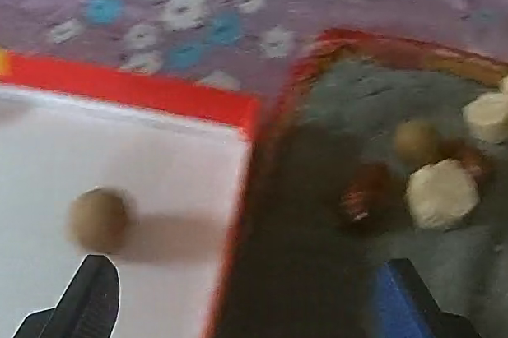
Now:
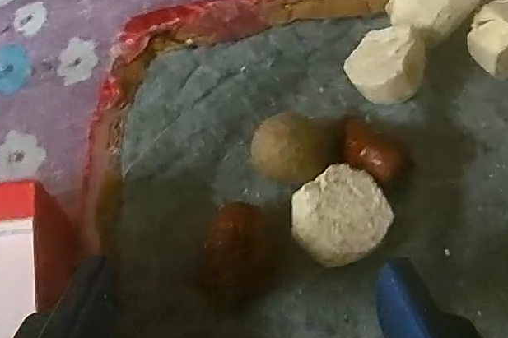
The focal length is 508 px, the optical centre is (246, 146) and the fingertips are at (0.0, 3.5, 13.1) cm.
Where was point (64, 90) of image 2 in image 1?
[263, 59]
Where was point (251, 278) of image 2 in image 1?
[370, 216]
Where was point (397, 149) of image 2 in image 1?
[487, 167]
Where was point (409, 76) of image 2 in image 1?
[505, 127]
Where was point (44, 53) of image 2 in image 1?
[254, 29]
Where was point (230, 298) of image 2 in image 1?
[352, 223]
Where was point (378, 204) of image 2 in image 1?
[467, 192]
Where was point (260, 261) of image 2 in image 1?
[379, 208]
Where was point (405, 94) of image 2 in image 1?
[500, 138]
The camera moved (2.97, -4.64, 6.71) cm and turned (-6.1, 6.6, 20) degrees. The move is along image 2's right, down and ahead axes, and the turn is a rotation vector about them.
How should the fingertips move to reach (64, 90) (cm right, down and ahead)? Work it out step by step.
Match in image 1: (263, 59)
Lens distortion: too large to triangulate
Depth ≈ 18.7 cm
Right of the camera ≈ -7.0 cm
Down from the camera ≈ -2.2 cm
Offset = (right, down, depth) - fingertips = (-7.0, -2.2, 18.7) - (0.0, 3.5, 13.1) = (-7.0, -5.7, 5.6) cm
Would closing now pinch that exact spot? no
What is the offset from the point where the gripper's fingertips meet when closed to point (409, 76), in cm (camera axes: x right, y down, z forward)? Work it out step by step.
Match in image 1: (505, 127)
Lens distortion: too large to triangulate
Depth ≈ 15.9 cm
Right of the camera ≈ 5.3 cm
Down from the camera ≈ -2.3 cm
Offset = (right, down, depth) - fingertips = (5.3, -2.3, 15.9) - (0.0, 3.5, 13.1) = (5.3, -5.8, 2.8) cm
Would closing now pinch that exact spot? no
